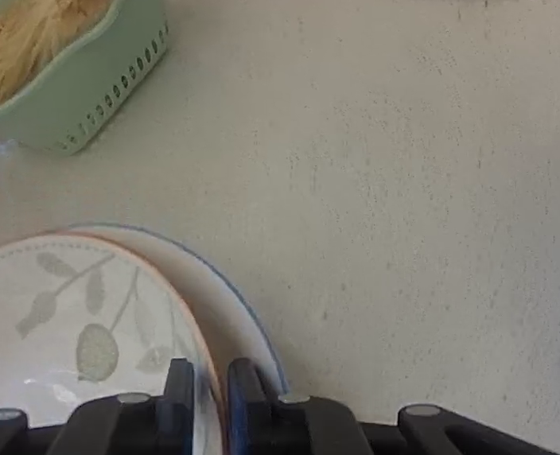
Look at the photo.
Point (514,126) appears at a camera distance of 0.22m.
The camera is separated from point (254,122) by 0.27m.
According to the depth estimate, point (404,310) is 0.19m from the camera.
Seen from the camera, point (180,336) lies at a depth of 0.17m.
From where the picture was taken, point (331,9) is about 0.29m away.
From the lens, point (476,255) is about 0.19m away.
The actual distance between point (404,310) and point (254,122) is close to 0.12m.
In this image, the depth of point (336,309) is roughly 0.20m.
